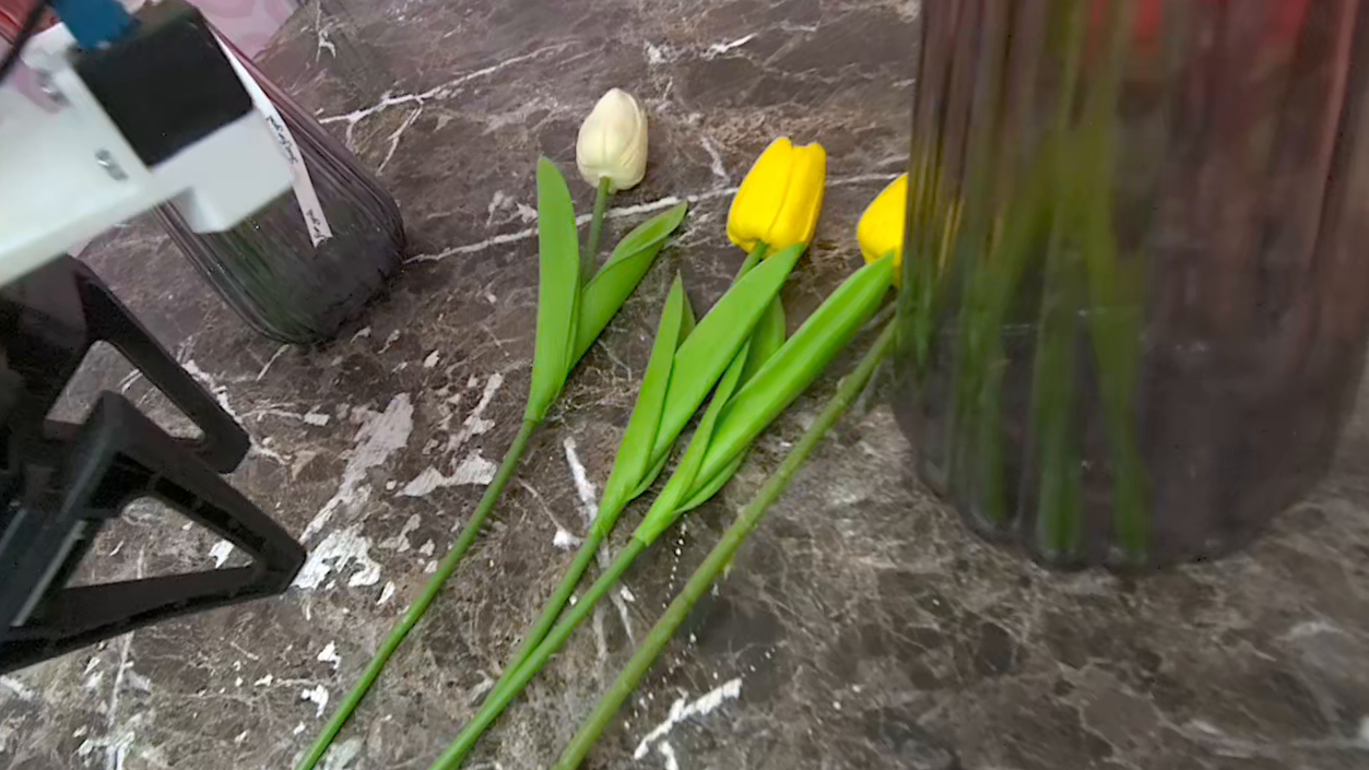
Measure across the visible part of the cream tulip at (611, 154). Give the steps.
Real size ≈ 4.8 cm
Edges: (611, 90), (611, 192)
Apparent size = 192 - 90 = 102 px
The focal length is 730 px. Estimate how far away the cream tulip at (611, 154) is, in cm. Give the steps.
Distance = focal length × real size / apparent size = 730 × 4.8 / 102 = 34.4 cm
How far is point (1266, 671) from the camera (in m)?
0.175
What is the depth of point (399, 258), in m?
0.414
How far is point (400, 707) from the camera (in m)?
0.264
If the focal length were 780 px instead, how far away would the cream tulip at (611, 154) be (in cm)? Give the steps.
Distance = focal length × real size / apparent size = 780 × 4.8 / 102 = 36.7 cm
